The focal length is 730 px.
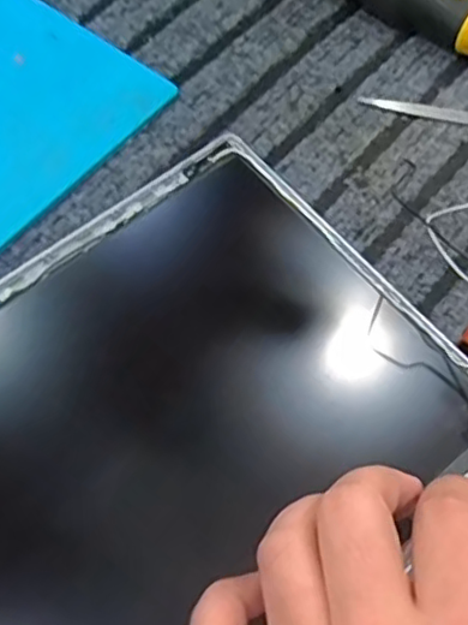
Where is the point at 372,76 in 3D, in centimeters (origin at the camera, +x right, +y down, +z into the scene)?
(7.3, -12.0, 39.6)

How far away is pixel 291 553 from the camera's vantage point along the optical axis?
0.215m

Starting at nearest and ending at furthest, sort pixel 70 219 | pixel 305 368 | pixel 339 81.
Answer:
1. pixel 70 219
2. pixel 339 81
3. pixel 305 368

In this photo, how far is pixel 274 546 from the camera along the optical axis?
0.220 meters

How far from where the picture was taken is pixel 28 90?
0.400m

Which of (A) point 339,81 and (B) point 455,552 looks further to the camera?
(A) point 339,81

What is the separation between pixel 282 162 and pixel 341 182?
3.0 centimetres

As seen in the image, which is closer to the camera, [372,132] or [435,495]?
[435,495]

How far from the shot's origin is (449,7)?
38.6 centimetres

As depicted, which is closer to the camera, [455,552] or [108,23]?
[455,552]

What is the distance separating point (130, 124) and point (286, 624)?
265mm

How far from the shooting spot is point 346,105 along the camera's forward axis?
387 mm

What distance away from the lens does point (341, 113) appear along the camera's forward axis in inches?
15.13

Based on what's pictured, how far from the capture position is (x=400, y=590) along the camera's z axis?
0.657 feet

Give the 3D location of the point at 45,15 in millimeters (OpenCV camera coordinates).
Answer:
(-97, -152, 424)

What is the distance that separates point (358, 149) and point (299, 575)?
0.754 ft

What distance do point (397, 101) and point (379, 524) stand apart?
9.70 inches

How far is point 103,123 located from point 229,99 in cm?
6.4

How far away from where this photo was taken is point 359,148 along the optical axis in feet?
1.221

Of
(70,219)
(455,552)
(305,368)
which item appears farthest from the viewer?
(305,368)

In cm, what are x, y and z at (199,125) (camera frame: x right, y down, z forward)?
(-1.5, -9.1, 38.7)

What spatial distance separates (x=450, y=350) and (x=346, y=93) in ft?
0.510

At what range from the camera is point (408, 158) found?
0.365 metres
